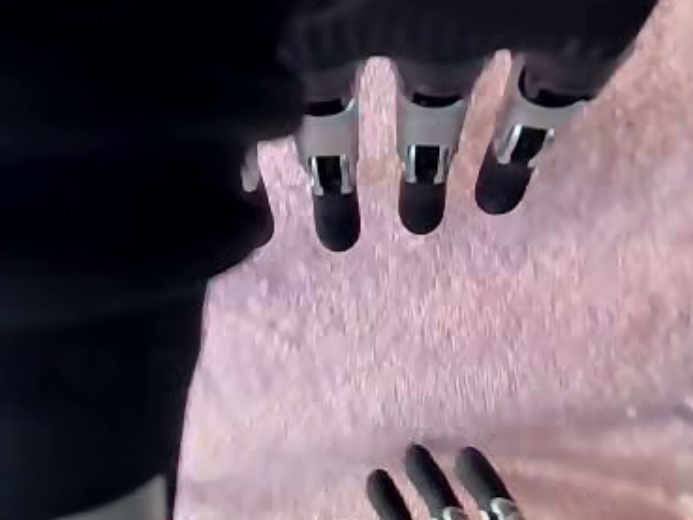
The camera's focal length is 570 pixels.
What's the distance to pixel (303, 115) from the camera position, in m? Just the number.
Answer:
0.071
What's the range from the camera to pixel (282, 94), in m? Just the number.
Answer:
0.065
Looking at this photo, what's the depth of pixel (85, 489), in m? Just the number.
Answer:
0.063
